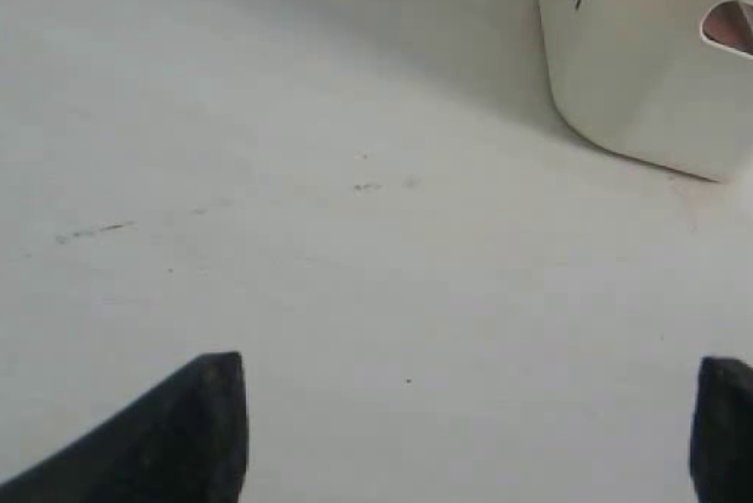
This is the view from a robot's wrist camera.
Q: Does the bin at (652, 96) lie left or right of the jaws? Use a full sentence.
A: Horizontally, the bin at (652, 96) is offset from the gripper to the right.
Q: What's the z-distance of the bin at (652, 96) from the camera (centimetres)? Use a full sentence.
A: The distance between the camera and the bin at (652, 96) comes out to 41.8cm.
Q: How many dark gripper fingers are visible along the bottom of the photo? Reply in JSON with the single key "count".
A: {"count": 2}
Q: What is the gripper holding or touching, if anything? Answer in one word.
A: Nothing
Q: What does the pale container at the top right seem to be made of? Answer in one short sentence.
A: It seems to be made of plastic.
